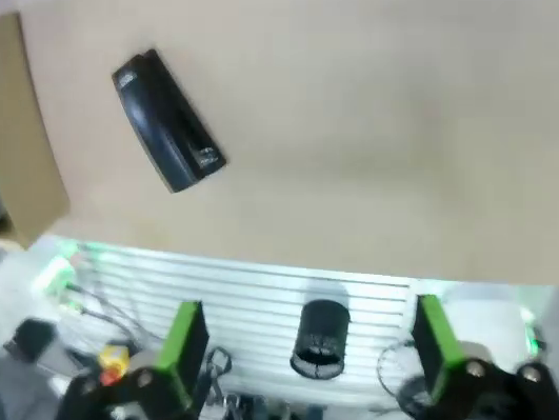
Does the camera see pixel (x=374, y=256) at a greater distance than pixel (x=425, y=120)?
Yep.
does pixel (x=514, y=317) sit further than 27 centimetres away from the lens
Yep.
Range to pixel (x=51, y=199)?
About 37.0 centimetres from the camera.
